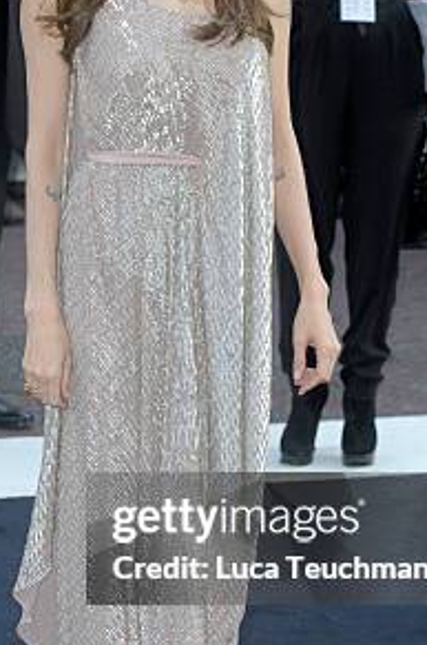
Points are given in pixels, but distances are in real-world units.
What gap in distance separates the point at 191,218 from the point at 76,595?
2.28 ft

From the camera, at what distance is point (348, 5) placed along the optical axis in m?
7.16

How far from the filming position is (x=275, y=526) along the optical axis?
716 cm

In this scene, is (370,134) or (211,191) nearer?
(211,191)

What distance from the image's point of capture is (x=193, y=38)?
170 inches

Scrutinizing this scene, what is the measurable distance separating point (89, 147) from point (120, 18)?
0.75ft

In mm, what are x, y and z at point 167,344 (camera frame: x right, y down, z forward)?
(-81, 38, 4355)

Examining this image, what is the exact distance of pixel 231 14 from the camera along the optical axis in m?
4.33

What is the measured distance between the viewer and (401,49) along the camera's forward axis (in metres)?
7.33

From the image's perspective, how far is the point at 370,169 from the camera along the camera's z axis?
7335 millimetres

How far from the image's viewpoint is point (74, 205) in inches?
173

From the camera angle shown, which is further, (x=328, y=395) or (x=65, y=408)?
(x=328, y=395)

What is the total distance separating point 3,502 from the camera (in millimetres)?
7067

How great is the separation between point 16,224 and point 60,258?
264 inches

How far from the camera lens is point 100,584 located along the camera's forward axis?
14.4 feet

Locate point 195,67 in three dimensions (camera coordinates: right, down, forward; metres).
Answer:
(-0.03, -0.44, 4.32)

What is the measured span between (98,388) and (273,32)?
2.29 ft

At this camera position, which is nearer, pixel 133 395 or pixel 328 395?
pixel 133 395

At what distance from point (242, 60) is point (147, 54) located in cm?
17

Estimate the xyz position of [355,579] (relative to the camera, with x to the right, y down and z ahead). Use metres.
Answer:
(0.36, 0.65, 6.36)

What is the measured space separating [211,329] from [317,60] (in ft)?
9.81
